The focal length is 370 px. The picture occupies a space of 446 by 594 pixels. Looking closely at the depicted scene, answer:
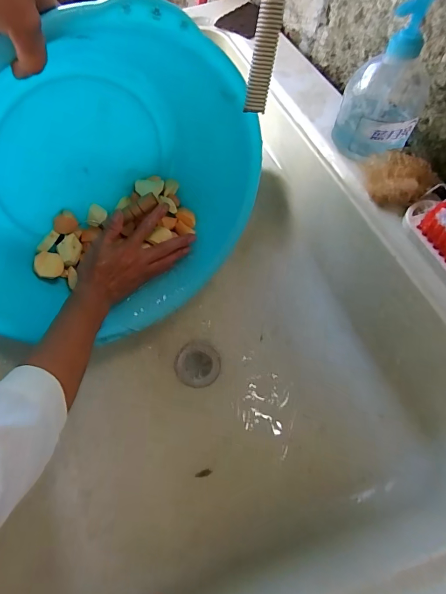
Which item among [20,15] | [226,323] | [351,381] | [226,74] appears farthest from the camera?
[226,323]

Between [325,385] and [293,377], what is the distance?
4.2 cm

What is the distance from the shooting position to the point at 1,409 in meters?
0.268

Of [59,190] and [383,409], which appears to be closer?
[59,190]

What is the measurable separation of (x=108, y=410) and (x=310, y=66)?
1.954ft

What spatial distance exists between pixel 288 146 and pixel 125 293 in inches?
12.94

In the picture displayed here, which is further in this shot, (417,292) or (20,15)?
(417,292)

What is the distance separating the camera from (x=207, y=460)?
1.667 ft

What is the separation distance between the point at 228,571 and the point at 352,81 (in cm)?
55.0

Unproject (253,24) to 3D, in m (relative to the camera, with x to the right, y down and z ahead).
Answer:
(0.051, -0.483, 0.602)

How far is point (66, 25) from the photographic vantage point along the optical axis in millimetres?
235

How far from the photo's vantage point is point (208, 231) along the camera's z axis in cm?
52.4

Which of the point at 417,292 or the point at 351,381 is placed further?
the point at 351,381

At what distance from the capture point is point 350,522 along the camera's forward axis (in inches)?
17.98

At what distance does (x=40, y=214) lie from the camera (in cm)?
44.0

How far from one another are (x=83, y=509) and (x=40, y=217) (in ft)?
1.180

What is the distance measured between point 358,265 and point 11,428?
1.363 ft

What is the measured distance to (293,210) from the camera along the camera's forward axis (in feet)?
1.918

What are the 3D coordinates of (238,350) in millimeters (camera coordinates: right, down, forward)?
(16, 74, 569)

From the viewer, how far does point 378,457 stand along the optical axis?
1.582 feet

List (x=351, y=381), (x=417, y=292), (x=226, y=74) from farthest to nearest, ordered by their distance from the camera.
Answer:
1. (x=351, y=381)
2. (x=417, y=292)
3. (x=226, y=74)

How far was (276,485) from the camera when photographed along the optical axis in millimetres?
489

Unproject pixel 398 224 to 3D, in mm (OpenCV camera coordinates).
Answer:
(184, -83, 418)
